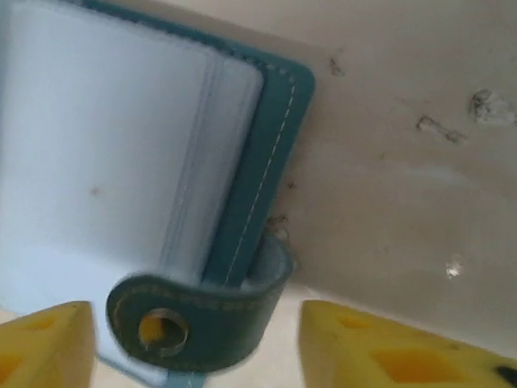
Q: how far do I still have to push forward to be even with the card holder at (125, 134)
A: ~3.1 cm
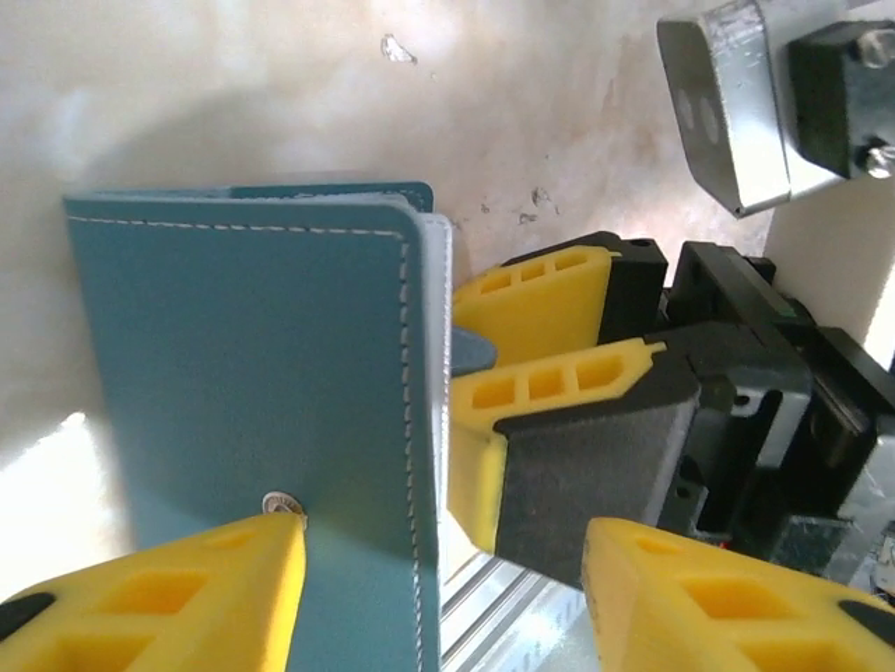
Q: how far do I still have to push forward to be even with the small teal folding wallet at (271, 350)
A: ~0.7 cm
